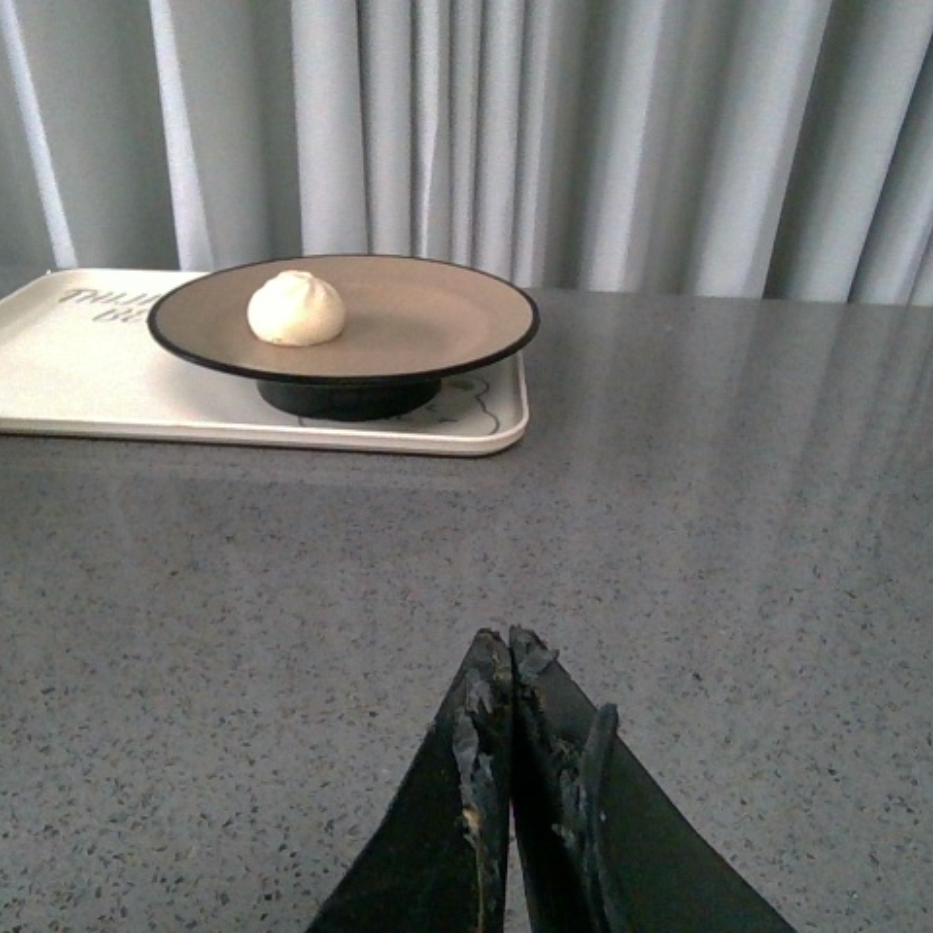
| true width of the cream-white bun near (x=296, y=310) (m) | 0.059 |
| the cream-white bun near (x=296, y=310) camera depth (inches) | 18.0 |
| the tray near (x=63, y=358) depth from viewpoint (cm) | 51.5 |
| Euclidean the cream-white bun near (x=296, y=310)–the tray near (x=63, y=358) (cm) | 17.6 |
